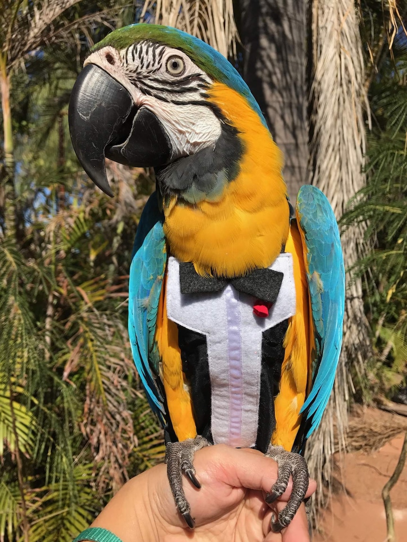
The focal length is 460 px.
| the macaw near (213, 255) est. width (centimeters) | 14.5 |
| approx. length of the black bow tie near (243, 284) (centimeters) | 6.7 |
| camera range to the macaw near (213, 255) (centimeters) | 29.9 |
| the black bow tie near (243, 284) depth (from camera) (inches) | 12.0 |
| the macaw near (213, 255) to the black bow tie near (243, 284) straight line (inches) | 1.1 |
